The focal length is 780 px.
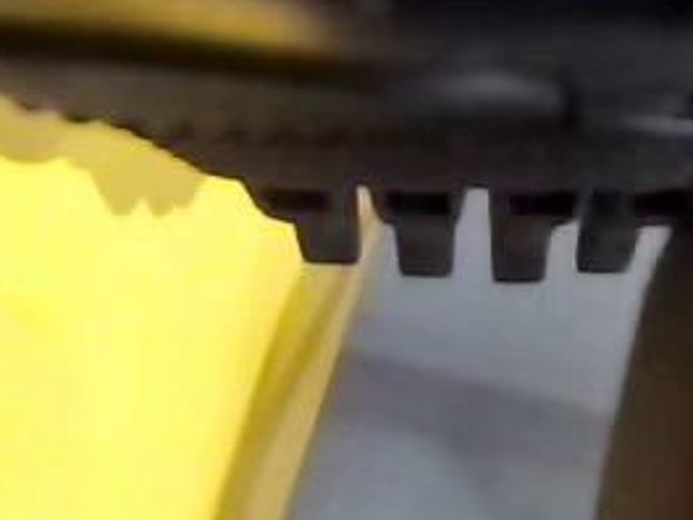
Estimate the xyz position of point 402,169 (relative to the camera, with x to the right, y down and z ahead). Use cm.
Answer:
(0.5, -0.8, 7.2)

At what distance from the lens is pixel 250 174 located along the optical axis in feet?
0.256

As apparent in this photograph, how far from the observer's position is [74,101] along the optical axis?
2.53 inches

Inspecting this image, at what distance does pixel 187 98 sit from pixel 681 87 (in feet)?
0.115

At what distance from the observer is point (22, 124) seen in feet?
0.564

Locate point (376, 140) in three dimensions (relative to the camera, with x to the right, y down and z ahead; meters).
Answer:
(0.003, -0.010, 0.065)

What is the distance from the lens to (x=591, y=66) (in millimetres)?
50

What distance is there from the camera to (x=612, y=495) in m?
0.066

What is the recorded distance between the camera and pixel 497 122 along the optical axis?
2.26 inches

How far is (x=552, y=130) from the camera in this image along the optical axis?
0.189 ft

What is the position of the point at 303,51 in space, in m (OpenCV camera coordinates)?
(-0.003, -0.013, 0.054)

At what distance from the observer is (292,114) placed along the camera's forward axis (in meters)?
0.061

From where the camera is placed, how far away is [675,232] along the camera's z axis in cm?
6.8
